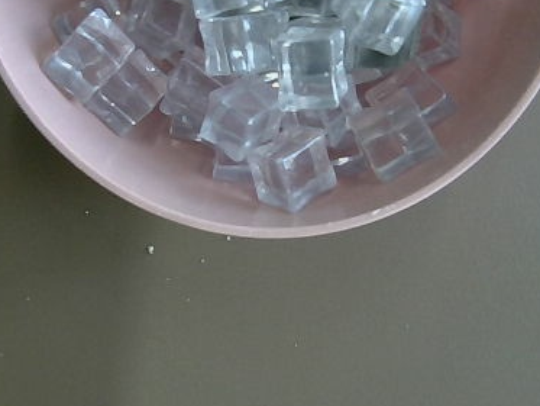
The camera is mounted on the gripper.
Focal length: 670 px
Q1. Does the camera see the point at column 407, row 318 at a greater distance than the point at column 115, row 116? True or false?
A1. true

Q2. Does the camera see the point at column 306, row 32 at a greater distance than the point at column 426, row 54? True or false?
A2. false

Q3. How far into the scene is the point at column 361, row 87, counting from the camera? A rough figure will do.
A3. approx. 25 centimetres

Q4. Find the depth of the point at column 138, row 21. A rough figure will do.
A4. approx. 25 centimetres

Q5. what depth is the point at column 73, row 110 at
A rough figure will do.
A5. approx. 24 centimetres

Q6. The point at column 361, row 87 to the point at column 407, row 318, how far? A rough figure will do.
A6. approx. 13 centimetres

